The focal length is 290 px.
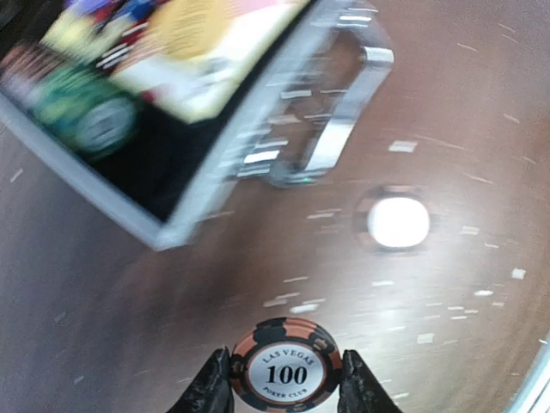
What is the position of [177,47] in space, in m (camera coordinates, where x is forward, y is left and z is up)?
(0.127, 0.054, 0.086)

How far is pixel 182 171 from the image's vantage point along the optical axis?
120 millimetres

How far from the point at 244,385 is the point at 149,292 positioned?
0.091 meters

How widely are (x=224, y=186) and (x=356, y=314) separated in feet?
0.323

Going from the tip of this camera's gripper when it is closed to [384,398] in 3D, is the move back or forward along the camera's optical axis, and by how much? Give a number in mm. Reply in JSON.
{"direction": "back", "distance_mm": 32}

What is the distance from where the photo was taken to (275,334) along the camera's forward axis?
3.43 inches

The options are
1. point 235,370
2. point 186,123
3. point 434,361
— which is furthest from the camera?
point 434,361

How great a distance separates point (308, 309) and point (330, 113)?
107 mm

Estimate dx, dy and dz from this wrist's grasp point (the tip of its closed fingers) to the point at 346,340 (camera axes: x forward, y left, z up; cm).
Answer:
(5.3, -3.4, -1.6)

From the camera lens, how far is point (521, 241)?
0.476 feet

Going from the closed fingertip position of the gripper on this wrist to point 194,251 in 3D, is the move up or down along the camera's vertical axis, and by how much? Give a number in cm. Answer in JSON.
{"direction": "up", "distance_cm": 3.3}

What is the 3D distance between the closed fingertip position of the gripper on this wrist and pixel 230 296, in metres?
0.063

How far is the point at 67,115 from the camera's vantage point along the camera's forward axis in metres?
0.119

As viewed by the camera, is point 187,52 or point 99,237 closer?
point 187,52

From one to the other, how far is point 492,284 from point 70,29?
0.310 metres

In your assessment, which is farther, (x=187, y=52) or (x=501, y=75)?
(x=501, y=75)

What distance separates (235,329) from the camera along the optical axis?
0.148m

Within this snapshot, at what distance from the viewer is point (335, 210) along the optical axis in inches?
5.88

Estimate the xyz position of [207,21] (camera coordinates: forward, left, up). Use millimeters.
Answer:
(128, 40, 103)

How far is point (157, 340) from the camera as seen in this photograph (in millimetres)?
148

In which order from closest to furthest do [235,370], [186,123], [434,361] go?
[235,370] → [186,123] → [434,361]

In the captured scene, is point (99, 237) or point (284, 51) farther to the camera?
point (99, 237)

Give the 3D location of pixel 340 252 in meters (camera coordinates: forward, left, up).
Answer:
(0.148, -0.030, -0.020)

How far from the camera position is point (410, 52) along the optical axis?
0.153 m

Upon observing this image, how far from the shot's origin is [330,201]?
15.0 centimetres

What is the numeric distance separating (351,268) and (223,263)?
0.222ft

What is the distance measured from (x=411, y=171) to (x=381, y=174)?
0.72 inches
